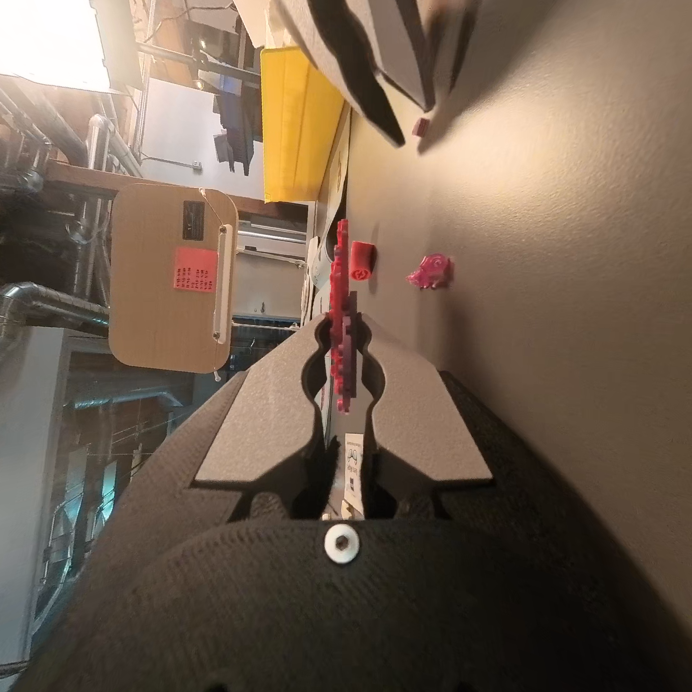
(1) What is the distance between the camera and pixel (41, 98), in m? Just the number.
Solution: 2.29
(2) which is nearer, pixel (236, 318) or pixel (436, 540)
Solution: pixel (436, 540)
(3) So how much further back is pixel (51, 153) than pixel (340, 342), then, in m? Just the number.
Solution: 2.51
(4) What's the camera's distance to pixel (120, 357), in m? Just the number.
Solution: 0.56
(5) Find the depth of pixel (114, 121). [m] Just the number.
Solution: 3.34
